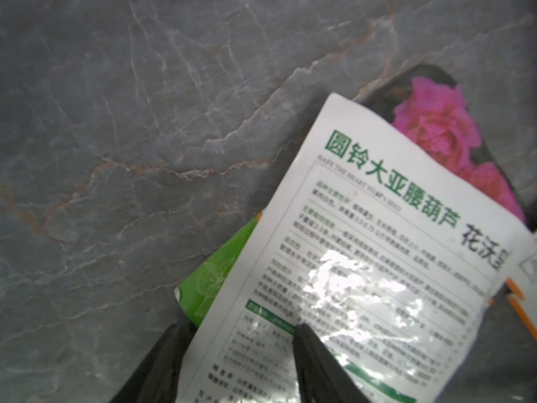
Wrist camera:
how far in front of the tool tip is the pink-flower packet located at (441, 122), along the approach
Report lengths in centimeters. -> Approx. 3.8 centimetres.
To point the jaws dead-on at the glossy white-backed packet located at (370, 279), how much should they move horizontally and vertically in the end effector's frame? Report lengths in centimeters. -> That's 5.0 centimetres right and 2.6 centimetres up.
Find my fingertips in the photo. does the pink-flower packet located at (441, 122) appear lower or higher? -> In the photo, the pink-flower packet located at (441, 122) appears higher than the fingertips.
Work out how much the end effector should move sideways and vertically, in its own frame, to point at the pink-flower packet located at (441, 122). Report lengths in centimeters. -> The alignment correction needed for the pink-flower packet located at (441, 122) in the tool frame is 8.7 centimetres right and 7.4 centimetres up.
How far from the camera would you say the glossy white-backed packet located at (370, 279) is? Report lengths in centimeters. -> Its depth is about 8.5 centimetres.
